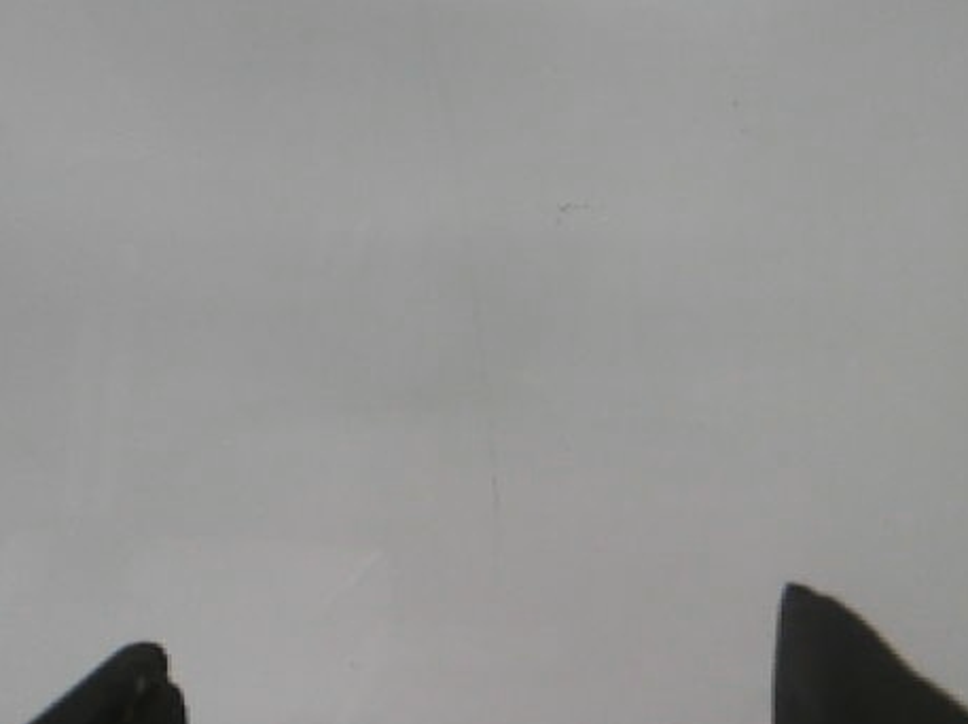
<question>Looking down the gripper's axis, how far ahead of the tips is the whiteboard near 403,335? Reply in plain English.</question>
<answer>Approx. 21.9 centimeters.</answer>
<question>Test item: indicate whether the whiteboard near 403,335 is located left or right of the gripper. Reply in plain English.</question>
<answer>Should be left.</answer>
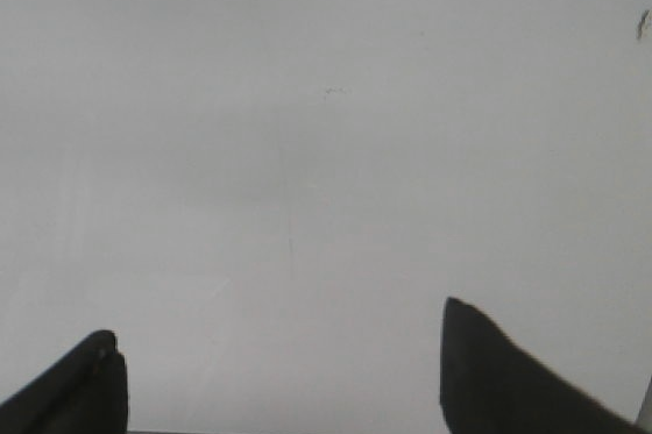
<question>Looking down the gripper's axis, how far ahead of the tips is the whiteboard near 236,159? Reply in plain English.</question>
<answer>Approx. 22.0 centimeters.</answer>
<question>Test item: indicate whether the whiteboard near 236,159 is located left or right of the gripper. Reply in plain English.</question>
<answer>Should be left.</answer>
